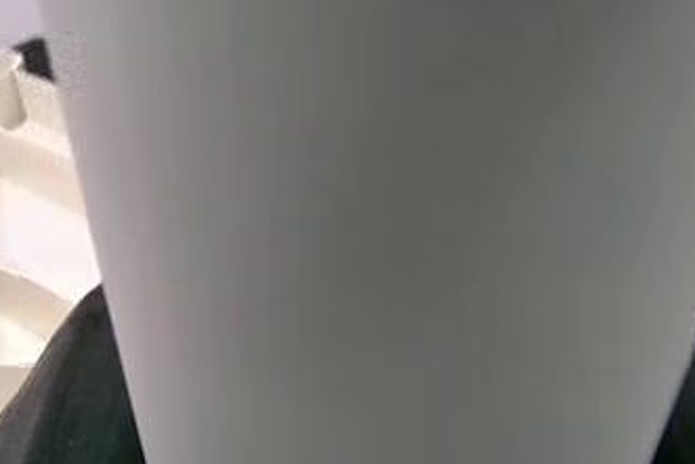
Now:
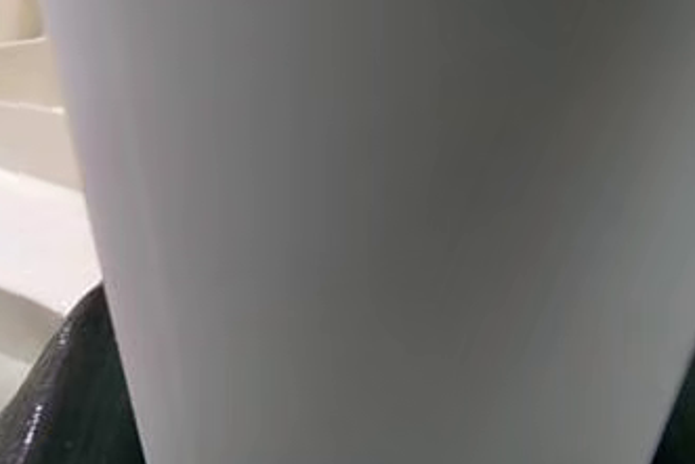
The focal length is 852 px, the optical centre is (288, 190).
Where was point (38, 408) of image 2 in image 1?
on the gripper
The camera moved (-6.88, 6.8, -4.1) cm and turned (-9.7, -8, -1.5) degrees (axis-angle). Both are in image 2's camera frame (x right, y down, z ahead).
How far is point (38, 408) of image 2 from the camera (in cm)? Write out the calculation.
Same point in image 1: it moves with the camera, so can't triangulate
Depth by eye ≈ 6.3 cm
